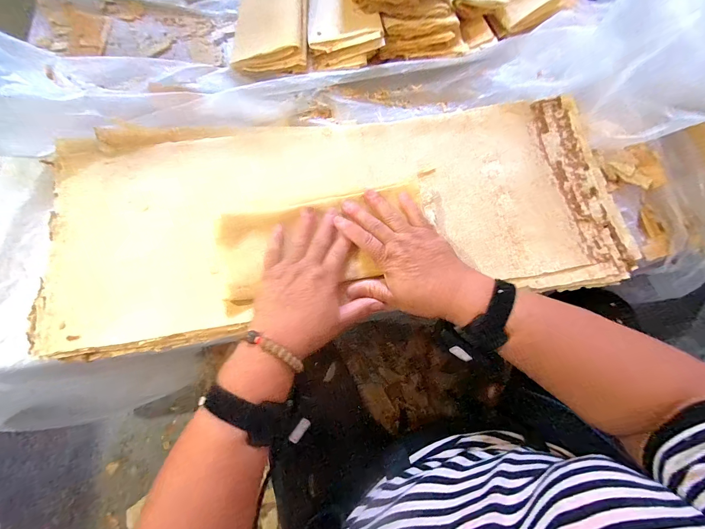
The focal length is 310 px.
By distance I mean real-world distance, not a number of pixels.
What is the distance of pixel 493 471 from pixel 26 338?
51.3 cm

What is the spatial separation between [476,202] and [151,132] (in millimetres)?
452

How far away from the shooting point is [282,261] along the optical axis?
0.35 m

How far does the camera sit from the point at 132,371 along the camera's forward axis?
58.9 cm

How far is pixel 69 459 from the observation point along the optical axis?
732 millimetres

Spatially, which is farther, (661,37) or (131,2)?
(131,2)

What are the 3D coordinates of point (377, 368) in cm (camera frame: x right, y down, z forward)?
(6.8, 28.1, 82.4)

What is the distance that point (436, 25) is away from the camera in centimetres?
47.3

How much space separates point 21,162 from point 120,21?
29.7 centimetres

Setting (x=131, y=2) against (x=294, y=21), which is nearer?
(x=294, y=21)

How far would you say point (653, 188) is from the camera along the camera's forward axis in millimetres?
429

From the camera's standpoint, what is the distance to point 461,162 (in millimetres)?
437

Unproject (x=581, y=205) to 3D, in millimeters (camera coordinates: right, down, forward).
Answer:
(315, -80, 422)

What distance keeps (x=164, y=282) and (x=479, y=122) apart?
0.48 metres

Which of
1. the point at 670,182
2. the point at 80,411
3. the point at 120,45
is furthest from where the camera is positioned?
the point at 80,411

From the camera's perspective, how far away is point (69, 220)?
394mm

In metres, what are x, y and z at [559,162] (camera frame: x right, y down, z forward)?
(0.300, -0.147, 0.444)

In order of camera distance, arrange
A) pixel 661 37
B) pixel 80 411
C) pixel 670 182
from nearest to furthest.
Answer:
1. pixel 661 37
2. pixel 670 182
3. pixel 80 411

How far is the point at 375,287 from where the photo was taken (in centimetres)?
35.3

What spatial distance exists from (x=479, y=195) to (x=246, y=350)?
35.3 centimetres

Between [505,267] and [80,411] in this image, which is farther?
[80,411]

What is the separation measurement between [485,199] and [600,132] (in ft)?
0.64

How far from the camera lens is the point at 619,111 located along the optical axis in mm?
409
